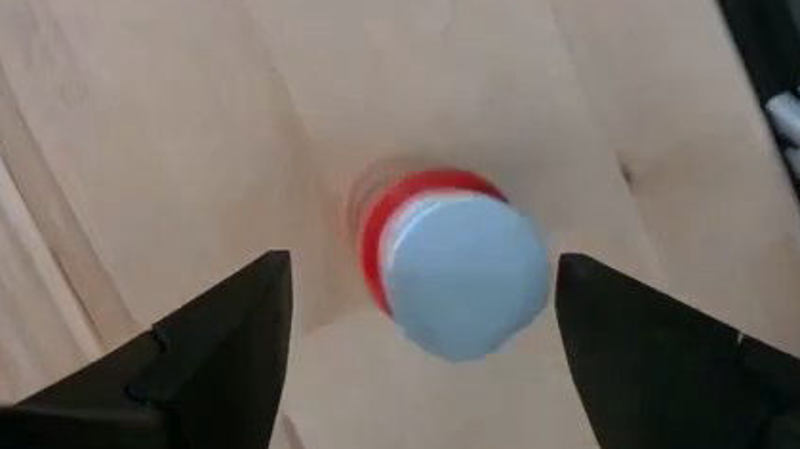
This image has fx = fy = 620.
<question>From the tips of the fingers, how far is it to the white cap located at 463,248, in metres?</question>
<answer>roughly 0.013 m</answer>
